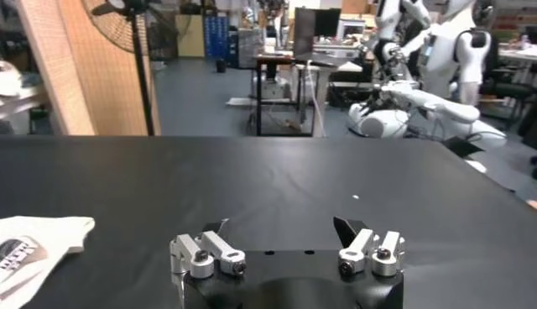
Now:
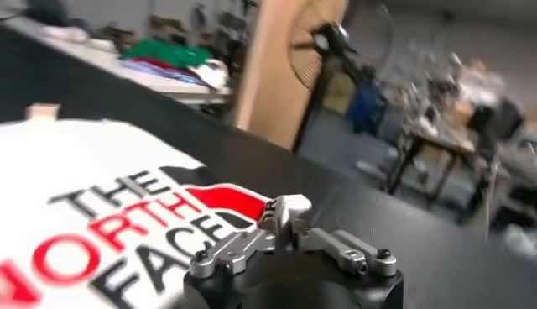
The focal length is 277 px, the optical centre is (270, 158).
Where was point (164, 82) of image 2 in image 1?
out of view
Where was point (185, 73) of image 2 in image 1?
out of view
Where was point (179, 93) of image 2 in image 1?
out of view
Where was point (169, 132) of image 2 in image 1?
out of view
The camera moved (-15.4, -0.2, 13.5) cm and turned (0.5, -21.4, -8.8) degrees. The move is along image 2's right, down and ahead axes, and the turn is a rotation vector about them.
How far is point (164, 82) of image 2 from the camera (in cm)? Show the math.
Same point in image 1: out of view, so can't triangulate
Estimated depth ≈ 85.0 cm
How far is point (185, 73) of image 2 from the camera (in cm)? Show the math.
Same point in image 1: out of view, so can't triangulate
Estimated depth ≈ 90.9 cm
